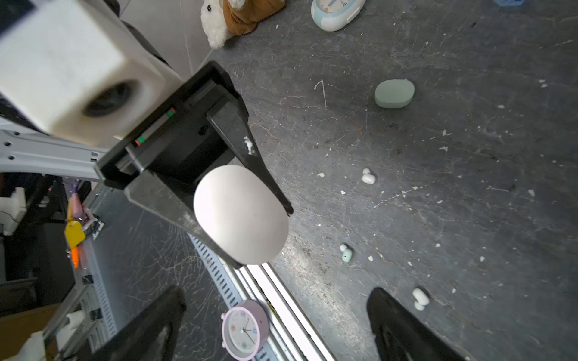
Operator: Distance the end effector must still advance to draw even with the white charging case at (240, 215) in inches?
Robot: 1.2
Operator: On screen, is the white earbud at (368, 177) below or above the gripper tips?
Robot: Above.
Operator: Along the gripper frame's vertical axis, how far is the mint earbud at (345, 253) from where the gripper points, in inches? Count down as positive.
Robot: +6.7
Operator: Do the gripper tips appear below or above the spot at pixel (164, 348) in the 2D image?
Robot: Above.
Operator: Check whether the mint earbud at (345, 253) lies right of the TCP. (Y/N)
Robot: Y.
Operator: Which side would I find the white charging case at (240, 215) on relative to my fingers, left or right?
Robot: left
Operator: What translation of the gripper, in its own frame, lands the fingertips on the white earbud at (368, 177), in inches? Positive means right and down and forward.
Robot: (+6.4, +2.5, +9.8)
